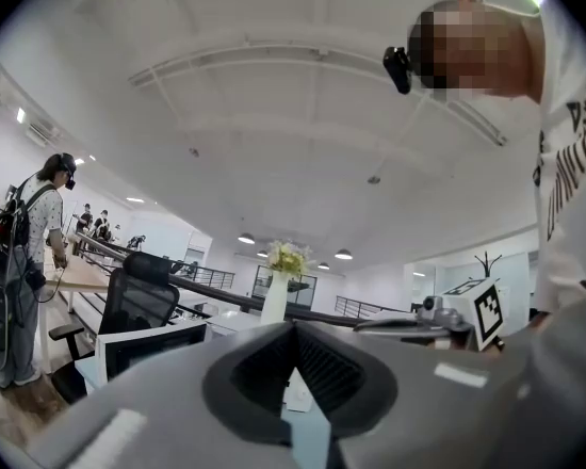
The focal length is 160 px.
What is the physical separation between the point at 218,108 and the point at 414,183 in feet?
12.723

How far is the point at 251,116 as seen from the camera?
7.685 feet

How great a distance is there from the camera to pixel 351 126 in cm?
220.8

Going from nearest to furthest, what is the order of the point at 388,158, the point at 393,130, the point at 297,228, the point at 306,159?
the point at 393,130 < the point at 388,158 < the point at 306,159 < the point at 297,228

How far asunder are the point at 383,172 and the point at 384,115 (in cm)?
111.3

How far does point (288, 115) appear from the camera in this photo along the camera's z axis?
227.2 centimetres

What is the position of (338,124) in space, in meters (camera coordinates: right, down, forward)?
(0.709, -1.737, 2.237)

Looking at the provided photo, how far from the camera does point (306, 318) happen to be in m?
1.077

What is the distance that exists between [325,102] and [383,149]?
1.222 meters

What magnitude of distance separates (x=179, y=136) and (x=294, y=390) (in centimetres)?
392.9

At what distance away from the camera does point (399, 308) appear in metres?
3.493

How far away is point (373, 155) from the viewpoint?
254.4cm

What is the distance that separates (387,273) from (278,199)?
387.5cm

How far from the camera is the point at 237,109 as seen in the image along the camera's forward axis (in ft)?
7.305

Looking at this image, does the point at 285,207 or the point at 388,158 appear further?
the point at 285,207

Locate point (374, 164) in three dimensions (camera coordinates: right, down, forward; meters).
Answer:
(1.502, -1.306, 2.707)

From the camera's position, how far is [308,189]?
3.669m

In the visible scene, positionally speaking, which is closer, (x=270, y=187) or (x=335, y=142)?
(x=335, y=142)

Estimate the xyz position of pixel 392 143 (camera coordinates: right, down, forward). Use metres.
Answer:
(1.628, -1.515, 2.241)

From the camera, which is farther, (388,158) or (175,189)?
(175,189)

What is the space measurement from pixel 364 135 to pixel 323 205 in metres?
1.977

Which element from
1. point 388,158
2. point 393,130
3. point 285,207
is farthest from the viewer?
point 285,207

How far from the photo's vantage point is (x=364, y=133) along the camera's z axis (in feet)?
7.392
